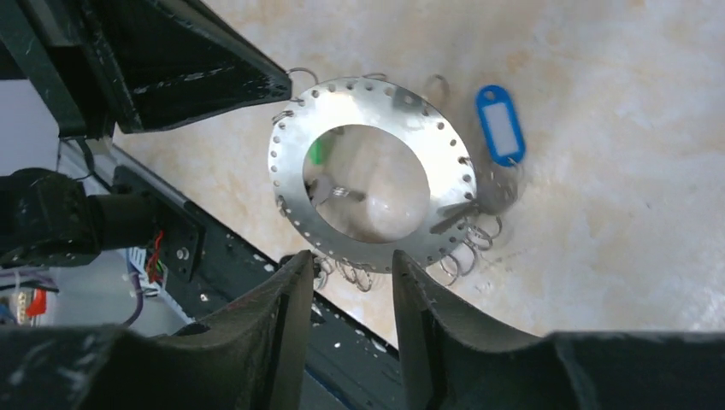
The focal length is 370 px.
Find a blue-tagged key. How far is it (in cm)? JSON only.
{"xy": [494, 104], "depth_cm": 21.7}
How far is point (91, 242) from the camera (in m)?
0.356
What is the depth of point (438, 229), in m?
0.227
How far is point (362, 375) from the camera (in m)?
0.287
